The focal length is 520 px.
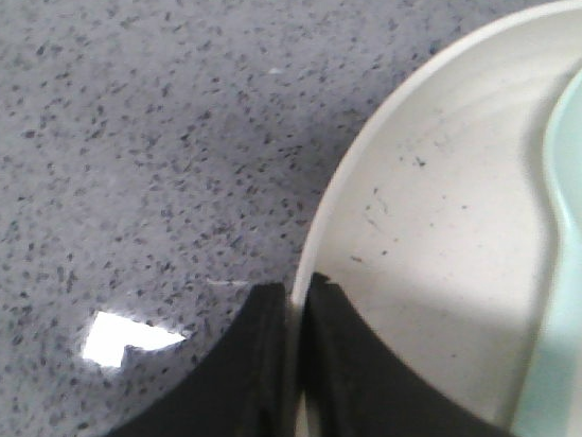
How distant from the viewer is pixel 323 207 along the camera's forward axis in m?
0.138

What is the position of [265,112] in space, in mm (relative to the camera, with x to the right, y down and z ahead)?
(-8, -34, 166)

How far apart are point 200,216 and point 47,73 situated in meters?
0.068

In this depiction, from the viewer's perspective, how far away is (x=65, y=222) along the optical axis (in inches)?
6.37

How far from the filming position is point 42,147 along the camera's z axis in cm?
16.4

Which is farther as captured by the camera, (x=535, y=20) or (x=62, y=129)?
(x=62, y=129)

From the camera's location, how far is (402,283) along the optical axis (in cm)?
15.2

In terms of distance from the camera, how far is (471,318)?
0.159 metres

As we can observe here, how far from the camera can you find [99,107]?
0.543 ft

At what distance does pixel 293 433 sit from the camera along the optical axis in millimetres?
115

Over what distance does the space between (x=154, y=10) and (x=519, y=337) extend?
155 mm

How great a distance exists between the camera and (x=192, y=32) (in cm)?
16.9

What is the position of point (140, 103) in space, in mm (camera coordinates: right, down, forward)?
(-48, -37, 166)

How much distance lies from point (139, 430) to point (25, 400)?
11.2 centimetres

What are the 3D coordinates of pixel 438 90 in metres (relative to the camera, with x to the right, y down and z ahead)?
(0.043, -0.037, 0.149)

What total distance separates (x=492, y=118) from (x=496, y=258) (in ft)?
0.140

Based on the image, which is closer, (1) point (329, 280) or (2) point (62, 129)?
(1) point (329, 280)

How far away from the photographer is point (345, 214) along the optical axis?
14.4 centimetres

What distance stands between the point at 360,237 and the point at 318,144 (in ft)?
0.117

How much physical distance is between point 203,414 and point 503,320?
4.67 inches
